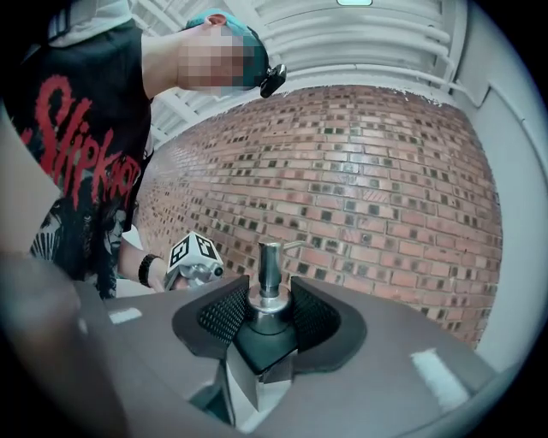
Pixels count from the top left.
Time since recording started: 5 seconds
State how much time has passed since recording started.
5 seconds have passed since recording started.
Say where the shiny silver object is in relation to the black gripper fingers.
Between the gripper fingers
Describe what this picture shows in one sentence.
A fisheye view shows a shiny metal object between black gripper fingers, with a person in a black Slipknot shirt standing at the left in front of a brick wall.
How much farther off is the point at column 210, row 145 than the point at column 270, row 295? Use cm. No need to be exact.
102 cm
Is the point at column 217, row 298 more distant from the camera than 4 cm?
Yes
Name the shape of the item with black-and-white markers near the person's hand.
Roughly a cube
